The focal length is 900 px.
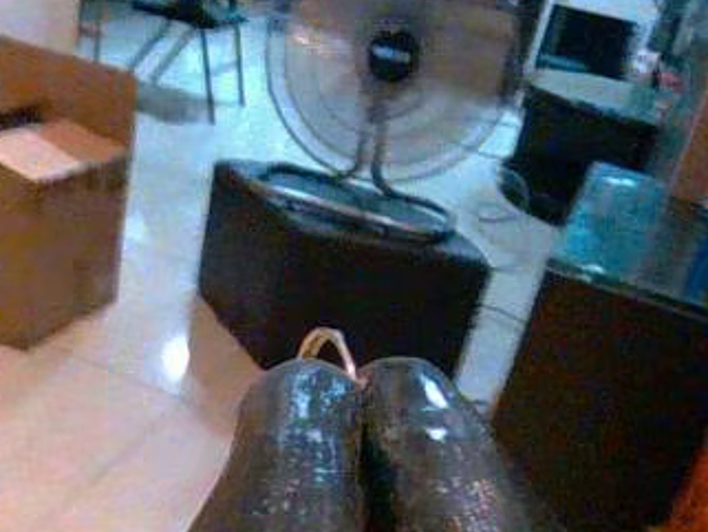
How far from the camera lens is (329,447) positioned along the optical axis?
7.5cm

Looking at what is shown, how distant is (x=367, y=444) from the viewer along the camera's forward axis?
82 mm

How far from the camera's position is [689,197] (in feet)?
4.009

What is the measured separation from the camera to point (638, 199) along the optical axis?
3.847ft

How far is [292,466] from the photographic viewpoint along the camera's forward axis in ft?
0.232

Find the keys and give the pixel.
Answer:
(327, 345)

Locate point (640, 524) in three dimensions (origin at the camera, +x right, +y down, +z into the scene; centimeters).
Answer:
(30.8, 28.1, 97.1)

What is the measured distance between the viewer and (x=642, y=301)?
0.904 m

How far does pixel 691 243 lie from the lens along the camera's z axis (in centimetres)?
105.3

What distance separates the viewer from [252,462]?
73 mm
